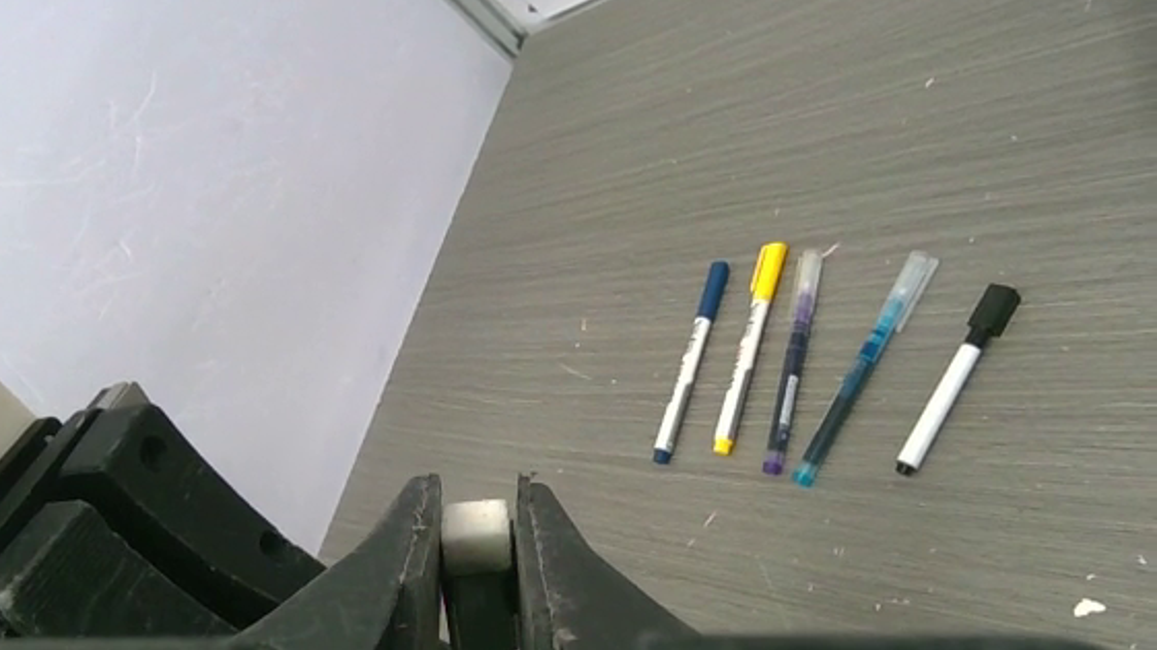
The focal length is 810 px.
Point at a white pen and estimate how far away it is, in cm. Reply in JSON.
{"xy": [770, 265], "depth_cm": 48.8}
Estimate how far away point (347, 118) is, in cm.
82.8
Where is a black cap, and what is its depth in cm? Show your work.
Pixel: (988, 318)
Endpoints: (975, 343), (1007, 288)
Apparent span = sqrt((1007 - 975)^2 + (343 - 288)^2) = 64 px
Physical span: about 2.9 cm
Distance from the camera = focal length * physical span / apparent span = 810 * 2.9 / 64 = 36.7 cm
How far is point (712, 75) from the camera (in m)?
0.613
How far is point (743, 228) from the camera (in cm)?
52.9
